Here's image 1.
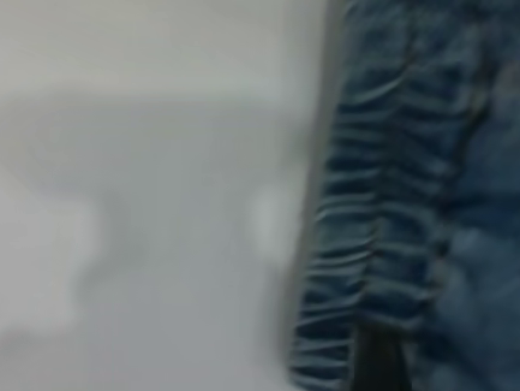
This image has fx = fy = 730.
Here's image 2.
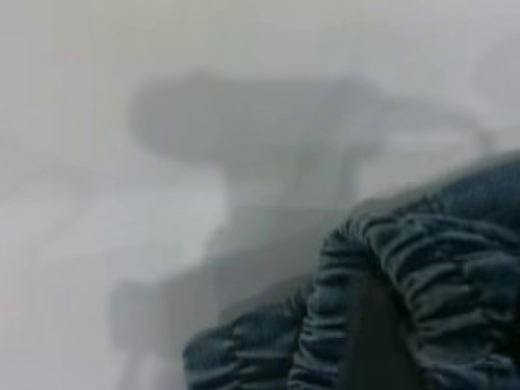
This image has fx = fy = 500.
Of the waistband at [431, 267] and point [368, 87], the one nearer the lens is the waistband at [431, 267].
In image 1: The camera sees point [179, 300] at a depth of 8.8 inches.
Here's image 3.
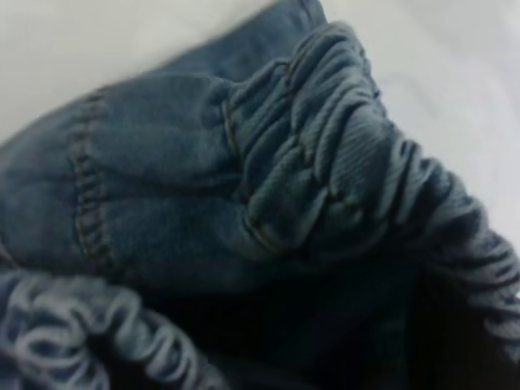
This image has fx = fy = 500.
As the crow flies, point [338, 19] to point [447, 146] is 4.5 inches.
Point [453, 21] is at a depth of 14.3 inches.
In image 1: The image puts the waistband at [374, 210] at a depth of 8.9 inches.
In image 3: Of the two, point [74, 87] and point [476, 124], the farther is point [476, 124].
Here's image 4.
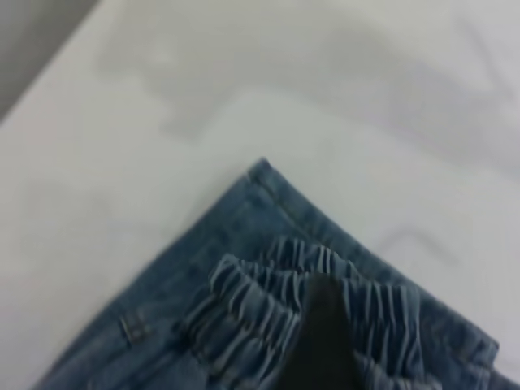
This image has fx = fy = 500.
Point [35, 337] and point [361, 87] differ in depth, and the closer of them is point [35, 337].
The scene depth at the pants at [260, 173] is 12.6 inches.
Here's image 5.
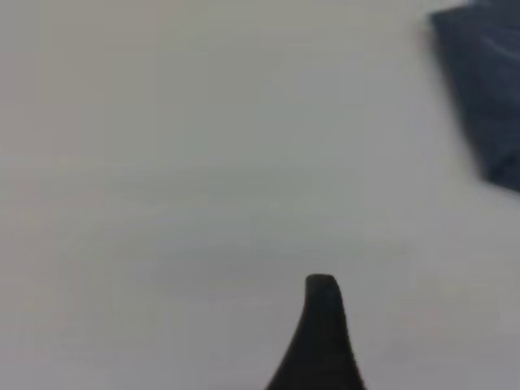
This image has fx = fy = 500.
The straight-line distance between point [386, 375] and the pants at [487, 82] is 12.8 inches.
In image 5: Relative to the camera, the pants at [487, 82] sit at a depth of 20.8 inches.
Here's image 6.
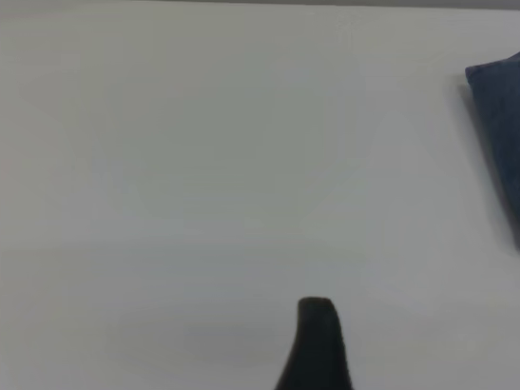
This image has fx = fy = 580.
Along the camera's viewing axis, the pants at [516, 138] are 22.1 inches out.
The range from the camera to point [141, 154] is 21.7 inches.
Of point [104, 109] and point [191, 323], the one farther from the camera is point [104, 109].
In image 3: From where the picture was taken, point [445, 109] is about 13.8 inches away.
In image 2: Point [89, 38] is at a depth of 6.5 inches.
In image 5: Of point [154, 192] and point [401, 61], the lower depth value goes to point [154, 192].
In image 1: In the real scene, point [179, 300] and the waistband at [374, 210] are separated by 2.6 inches, point to point.
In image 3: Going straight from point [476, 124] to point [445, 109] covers 1.0 inches.
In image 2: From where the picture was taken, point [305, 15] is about 6.8 inches away.
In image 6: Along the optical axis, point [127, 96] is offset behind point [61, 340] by 6.5 inches.
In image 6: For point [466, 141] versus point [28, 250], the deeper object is point [466, 141].
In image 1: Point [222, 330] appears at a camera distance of 8.9 inches.
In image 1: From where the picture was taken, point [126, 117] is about 8.7 inches away.
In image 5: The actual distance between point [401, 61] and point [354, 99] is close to 3.2 inches.
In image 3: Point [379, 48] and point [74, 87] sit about 7.8 inches from each other.
